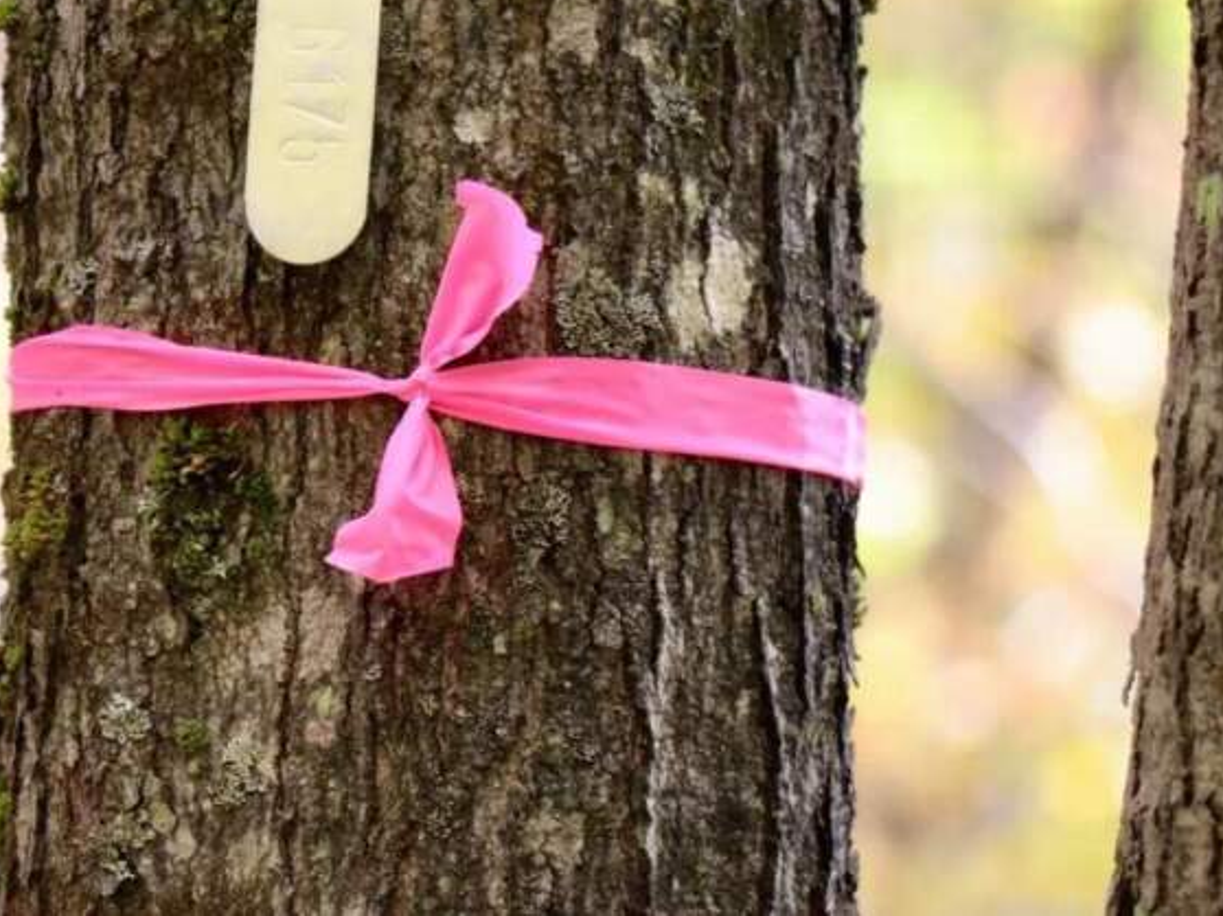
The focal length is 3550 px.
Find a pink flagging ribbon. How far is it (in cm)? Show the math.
Pixel: (456, 391)
Opposite edges: (9, 371), (858, 417)
Span in the image = √((858 − 9)² + (417 − 371)²) = 850 px
Real span ≈ 20.9 cm
Distance from the camera = focal length × real span ÷ span in the image = 3550 × 20.9 ÷ 850 = 87.3 cm
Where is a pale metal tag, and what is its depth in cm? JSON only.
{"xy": [314, 93], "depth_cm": 87.8}
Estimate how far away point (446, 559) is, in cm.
85.3
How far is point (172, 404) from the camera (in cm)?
88.7
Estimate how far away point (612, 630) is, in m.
0.87
